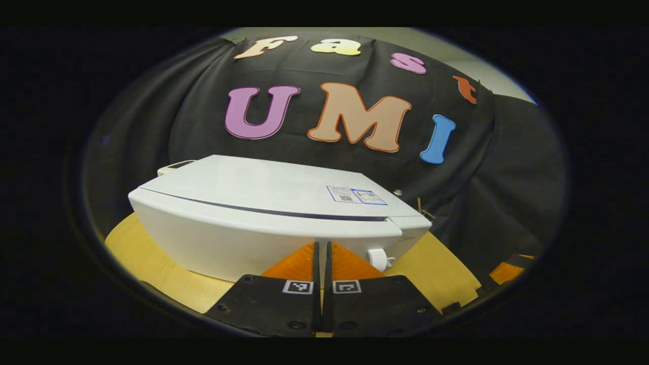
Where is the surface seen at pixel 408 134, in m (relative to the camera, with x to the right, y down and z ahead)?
(0.344, -0.234, 0.565)

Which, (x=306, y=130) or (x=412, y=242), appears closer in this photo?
(x=412, y=242)

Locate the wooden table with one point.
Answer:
(147,253)

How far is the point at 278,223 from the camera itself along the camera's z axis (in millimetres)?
142

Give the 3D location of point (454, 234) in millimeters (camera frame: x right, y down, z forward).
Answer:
(837, 359, 749)

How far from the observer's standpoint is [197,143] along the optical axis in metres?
0.54

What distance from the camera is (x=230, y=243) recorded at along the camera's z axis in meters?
0.13

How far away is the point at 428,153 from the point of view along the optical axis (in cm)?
58.3

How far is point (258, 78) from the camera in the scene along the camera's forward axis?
1.531 ft

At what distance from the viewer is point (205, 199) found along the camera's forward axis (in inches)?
5.62

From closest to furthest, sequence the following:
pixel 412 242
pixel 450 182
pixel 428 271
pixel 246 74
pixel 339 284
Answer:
pixel 339 284, pixel 412 242, pixel 428 271, pixel 246 74, pixel 450 182

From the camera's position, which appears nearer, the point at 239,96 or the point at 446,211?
the point at 239,96

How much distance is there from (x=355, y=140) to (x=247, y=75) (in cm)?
54.7

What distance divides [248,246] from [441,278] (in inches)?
20.23

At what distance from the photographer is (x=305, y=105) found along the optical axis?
1.712 ft

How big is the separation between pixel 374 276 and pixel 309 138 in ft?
1.82

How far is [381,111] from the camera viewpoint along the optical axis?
0.55 meters

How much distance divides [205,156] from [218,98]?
11.86 inches

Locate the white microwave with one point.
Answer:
[264, 183]
